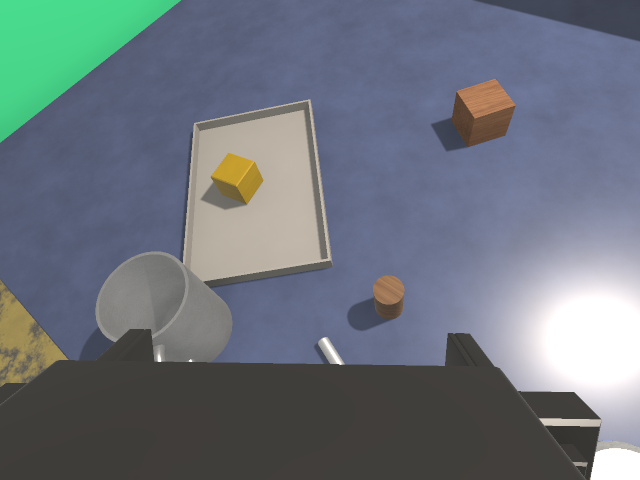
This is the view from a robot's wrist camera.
The distance of the cube @ (x=482, y=112) from the mug @ (x=157, y=300) is about 41.8 cm.
The z-distance from the camera to the mug @ (x=157, y=300) is 42.2 cm.
Of the cube @ (x=482, y=112) and the cylinder @ (x=388, y=297), the more remote from the camera is the cube.
From the viewpoint of this photo, the block @ (x=237, y=178) is 47.0 cm away.
Along the camera's viewing axis, the tray @ (x=274, y=210) is 48.9 cm out.
From where the picture was taken, the surface at (x=102, y=163) is about 58.5 cm away.
In this photo, of the surface at (x=40, y=250) and the surface at (x=194, y=100), the more distant one is the surface at (x=194, y=100).
